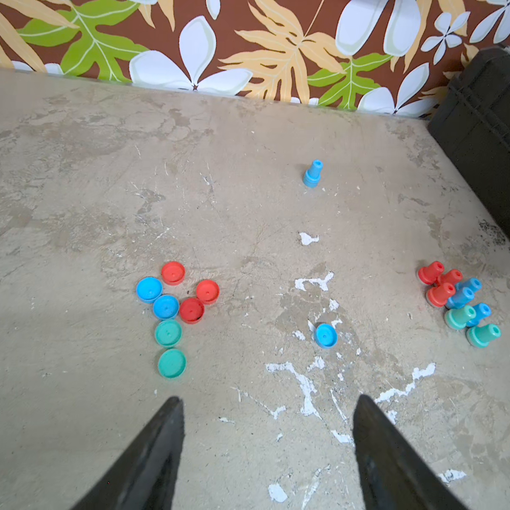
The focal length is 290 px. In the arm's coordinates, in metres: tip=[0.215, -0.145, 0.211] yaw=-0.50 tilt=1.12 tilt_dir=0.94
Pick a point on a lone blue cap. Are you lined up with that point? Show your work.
Lone blue cap: pixel (326, 335)
Where the gripper would land if it went straight down: (212, 451)
Offset right in the image ≈ 0.120 m
Offset up in the image ≈ 0.109 m
Image right, in the arm's axes = (cos(yaw), sin(yaw)) = (cos(-0.50), sin(-0.50)) = (0.878, -0.479)
Image up, in the arm's axes = (-sin(yaw), cos(yaw)) = (0.479, 0.878)
Move = offset right × image right + offset up × image up = 0.120 × (0.878, -0.479) + 0.109 × (0.479, 0.878) = (0.158, 0.038) m
Target = tip + move = (0.215, -0.145) + (0.158, 0.038) = (0.373, -0.107) m
Distance to move = √(0.158² + 0.038²) = 0.163 m
Lined up (within 0.02 m)? 0.163 ≥ 0.02, so no
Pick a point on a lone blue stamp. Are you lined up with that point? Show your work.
Lone blue stamp: pixel (312, 174)
Where the gripper would land if it went straight down: (212, 451)
Offset right in the image ≈ 0.114 m
Offset up in the image ≈ 0.351 m
Image right, in the arm's axes = (cos(yaw), sin(yaw)) = (cos(-0.50), sin(-0.50)) = (0.878, -0.479)
Image up, in the arm's axes = (-sin(yaw), cos(yaw)) = (0.479, 0.878)
Move = offset right × image right + offset up × image up = 0.114 × (0.878, -0.479) + 0.351 × (0.479, 0.878) = (0.268, 0.254) m
Target = tip + move = (0.215, -0.145) + (0.268, 0.254) = (0.483, 0.109) m
Distance to move = √(0.268² + 0.254²) = 0.369 m
Lined up (within 0.02 m)? 0.369 ≥ 0.02, so no
